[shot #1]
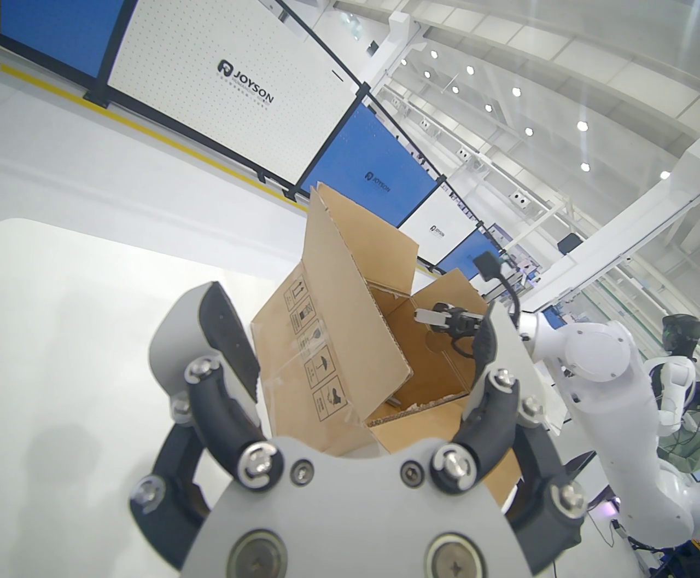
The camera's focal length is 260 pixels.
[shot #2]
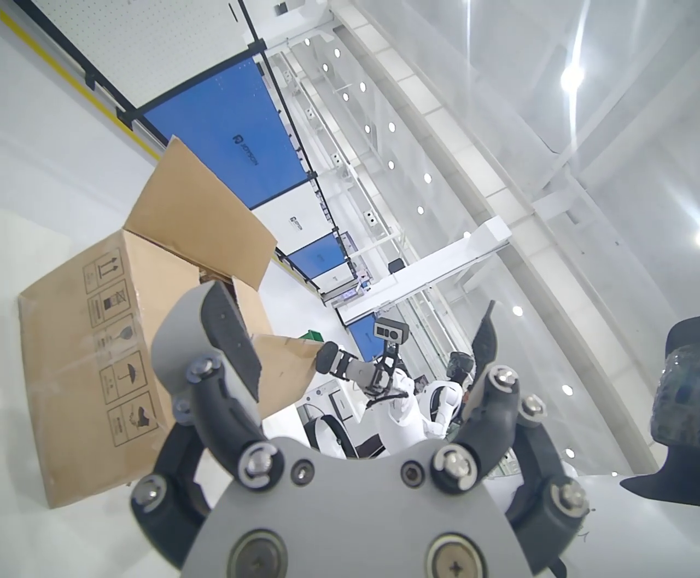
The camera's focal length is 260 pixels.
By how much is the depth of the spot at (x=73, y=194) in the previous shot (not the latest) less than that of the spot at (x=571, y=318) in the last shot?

3234 mm

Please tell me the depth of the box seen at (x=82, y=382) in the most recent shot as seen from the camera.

227 mm

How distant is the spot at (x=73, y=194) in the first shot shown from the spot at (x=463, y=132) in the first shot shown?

7701 mm

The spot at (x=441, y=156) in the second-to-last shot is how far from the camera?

6502 mm

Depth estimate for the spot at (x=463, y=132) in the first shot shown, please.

6585 mm

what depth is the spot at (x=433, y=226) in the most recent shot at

6617 mm

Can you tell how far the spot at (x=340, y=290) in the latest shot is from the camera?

6254 mm

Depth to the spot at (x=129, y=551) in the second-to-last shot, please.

197 mm

